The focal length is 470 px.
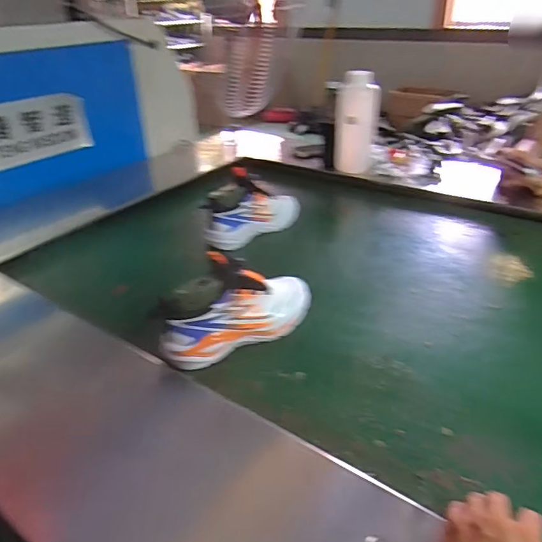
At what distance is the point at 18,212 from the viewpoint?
1.206 metres

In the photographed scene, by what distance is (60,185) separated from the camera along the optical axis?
1279 millimetres

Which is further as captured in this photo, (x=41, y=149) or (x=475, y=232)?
(x=41, y=149)

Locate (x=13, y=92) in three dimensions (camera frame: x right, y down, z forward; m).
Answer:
(-0.635, -0.441, 1.146)

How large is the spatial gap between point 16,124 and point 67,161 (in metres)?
0.172

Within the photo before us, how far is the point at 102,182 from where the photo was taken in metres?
1.378

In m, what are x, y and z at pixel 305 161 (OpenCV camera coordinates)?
(0.105, -0.337, 1.434)

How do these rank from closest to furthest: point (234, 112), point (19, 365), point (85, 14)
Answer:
point (85, 14)
point (19, 365)
point (234, 112)

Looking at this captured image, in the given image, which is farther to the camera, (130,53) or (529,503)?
(130,53)

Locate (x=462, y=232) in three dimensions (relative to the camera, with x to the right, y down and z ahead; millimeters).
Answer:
(423, -85, 1027)

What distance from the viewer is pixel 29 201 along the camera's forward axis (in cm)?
122.1

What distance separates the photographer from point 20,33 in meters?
1.077

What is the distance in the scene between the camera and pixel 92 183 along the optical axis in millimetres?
1358

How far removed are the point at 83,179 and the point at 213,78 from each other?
28.88 inches

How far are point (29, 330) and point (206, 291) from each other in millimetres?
842

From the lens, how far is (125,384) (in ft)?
4.569

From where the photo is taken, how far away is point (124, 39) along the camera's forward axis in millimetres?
1274

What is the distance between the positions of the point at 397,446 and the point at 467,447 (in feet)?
0.261

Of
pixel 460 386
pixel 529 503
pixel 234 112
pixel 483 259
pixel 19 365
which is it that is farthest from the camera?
pixel 234 112

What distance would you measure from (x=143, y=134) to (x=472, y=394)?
3.878 feet

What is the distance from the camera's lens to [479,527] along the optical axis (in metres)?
0.385

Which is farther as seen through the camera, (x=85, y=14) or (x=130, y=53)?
(x=130, y=53)

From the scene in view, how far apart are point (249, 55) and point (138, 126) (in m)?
0.615
